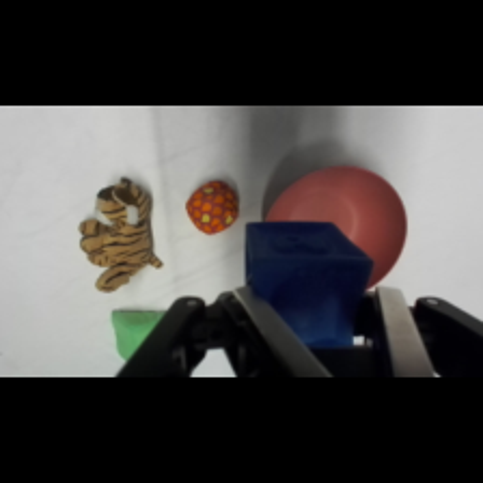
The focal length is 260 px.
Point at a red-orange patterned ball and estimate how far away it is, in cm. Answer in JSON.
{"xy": [214, 208], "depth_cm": 31.7}
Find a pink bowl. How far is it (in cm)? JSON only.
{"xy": [365, 208], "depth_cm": 35.3}
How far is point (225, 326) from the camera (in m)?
0.108
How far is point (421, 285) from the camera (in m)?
0.407
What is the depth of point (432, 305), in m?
0.106
